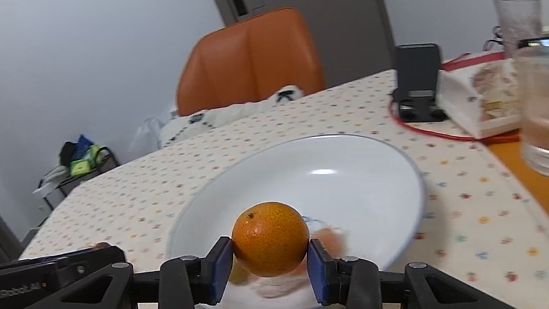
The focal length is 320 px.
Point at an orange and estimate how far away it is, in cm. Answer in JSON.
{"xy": [270, 234], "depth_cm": 13.0}
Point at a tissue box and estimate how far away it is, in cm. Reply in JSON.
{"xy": [478, 95], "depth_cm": 24.4}
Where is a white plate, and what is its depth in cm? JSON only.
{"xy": [352, 182], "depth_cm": 27.7}
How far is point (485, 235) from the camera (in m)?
0.186
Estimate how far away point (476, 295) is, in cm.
6.6
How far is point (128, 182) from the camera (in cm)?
51.2
